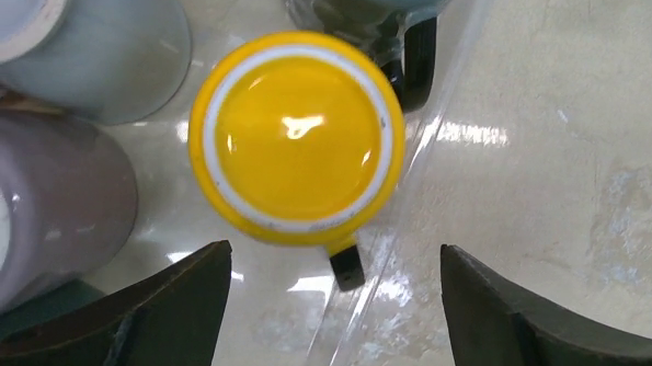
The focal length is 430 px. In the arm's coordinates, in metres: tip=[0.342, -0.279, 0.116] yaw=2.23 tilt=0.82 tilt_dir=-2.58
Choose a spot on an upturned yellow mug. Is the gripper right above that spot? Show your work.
Upturned yellow mug: at (290, 134)
Going straight down, the gripper lands at: (331, 248)
Error right in the picture ≈ -0.016 m
Error up in the picture ≈ 0.044 m
Picture right, in the arm's axes = (cos(yaw), sin(yaw)) = (cos(2.23), sin(2.23)) = (-0.612, 0.790)
Picture up, in the arm's axes = (-sin(yaw), cos(yaw)) = (-0.790, -0.612)
Move = error right × picture right + error up × picture up = -0.016 × (-0.612, 0.790) + 0.044 × (-0.790, -0.612) = (-0.025, -0.040) m
Target = tip + move = (0.342, -0.279) + (-0.025, -0.040) = (0.317, -0.319) m
Length of the move = √((-0.025)² + (-0.040)²) = 0.047 m
Lined up (within 0.02 m)? 0.047 ≥ 0.02, so no
